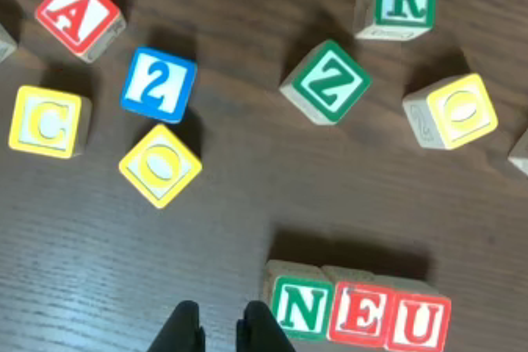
- Would turning the camera left reduce the error in centring the yellow-faced cube at (x=159, y=166)?
- yes
- Which side edge of the image, left or right, would the yellow-faced cube at (x=159, y=166) reach first if pushed sideways along the shortest route out?
- left
